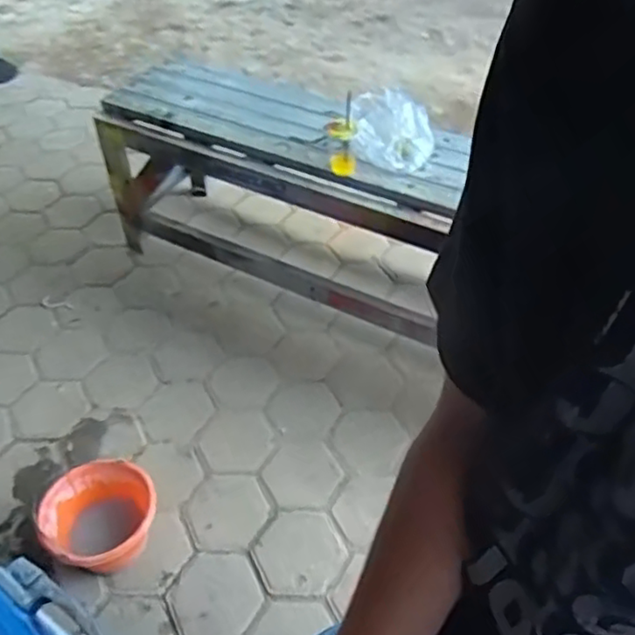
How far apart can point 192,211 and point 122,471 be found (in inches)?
44.53

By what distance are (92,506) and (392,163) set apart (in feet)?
3.602

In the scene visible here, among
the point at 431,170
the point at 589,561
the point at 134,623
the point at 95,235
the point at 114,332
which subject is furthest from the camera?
the point at 95,235

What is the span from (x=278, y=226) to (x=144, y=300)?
539mm

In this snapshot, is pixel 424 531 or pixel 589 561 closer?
pixel 589 561

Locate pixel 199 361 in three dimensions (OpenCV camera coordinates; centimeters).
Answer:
(-33.7, 12.7, 187.9)

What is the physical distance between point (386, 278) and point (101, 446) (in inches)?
39.28

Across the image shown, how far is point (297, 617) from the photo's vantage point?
4.587 feet

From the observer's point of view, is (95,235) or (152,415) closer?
(152,415)

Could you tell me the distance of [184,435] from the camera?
67.93 inches

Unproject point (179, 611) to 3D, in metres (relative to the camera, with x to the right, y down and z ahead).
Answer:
(-0.293, 0.625, 1.392)

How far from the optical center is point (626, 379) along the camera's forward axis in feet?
0.863

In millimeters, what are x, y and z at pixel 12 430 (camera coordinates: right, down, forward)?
(-834, 310, 1793)

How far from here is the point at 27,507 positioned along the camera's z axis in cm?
158.2

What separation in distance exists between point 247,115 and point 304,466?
0.966 meters

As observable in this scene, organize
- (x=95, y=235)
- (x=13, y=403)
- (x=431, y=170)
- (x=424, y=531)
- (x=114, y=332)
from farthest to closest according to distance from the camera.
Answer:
(x=95, y=235) → (x=114, y=332) → (x=13, y=403) → (x=431, y=170) → (x=424, y=531)

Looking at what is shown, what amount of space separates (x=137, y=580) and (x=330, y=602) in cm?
42.8

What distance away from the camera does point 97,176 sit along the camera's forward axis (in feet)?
8.581

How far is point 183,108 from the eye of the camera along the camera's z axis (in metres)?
1.854

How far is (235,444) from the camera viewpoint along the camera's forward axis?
169.9cm

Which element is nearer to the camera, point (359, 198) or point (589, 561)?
point (589, 561)

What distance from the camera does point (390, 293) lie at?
208.8cm

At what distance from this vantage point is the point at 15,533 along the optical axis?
5.046 ft
